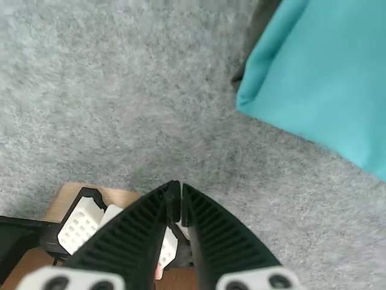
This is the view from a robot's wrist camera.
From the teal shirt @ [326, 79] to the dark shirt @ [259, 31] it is 0.047 m.
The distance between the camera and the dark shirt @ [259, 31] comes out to 0.159 m.
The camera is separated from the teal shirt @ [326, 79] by 0.144 m.
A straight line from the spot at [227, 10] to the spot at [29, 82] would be 0.145 m long.
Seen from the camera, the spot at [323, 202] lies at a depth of 0.224 m.
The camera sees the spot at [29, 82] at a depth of 0.193 m.
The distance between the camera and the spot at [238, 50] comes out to 0.170 m.
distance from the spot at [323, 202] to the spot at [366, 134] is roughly 0.078 m
